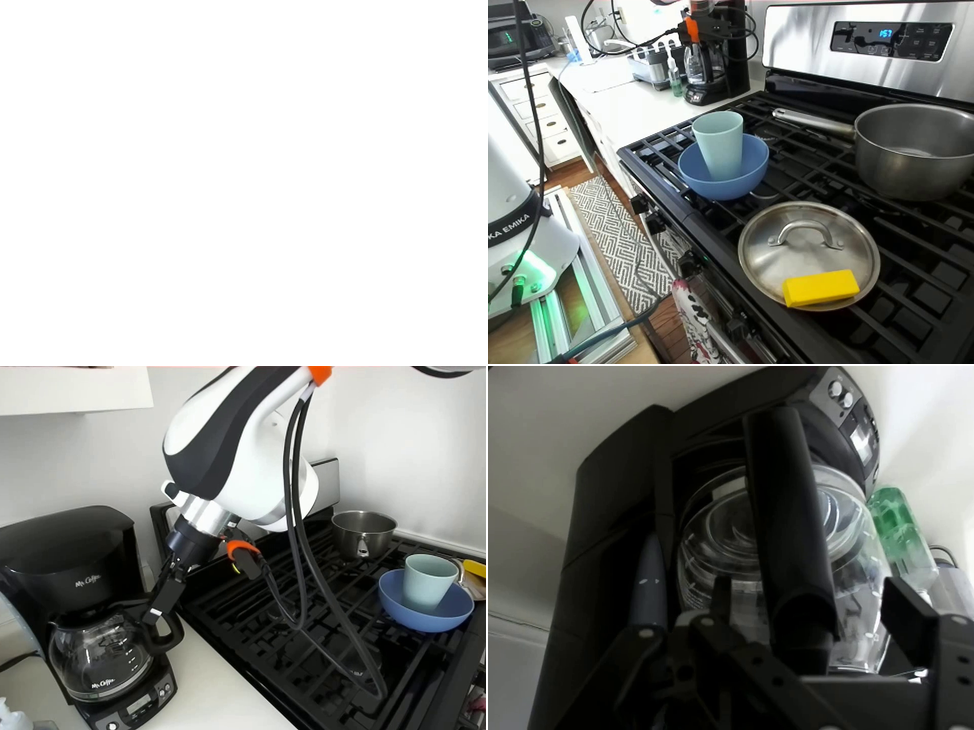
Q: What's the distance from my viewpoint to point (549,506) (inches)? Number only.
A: 14.3
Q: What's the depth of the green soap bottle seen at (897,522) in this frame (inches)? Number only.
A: 13.4
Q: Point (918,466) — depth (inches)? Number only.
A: 13.7
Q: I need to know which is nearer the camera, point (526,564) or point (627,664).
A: point (627,664)
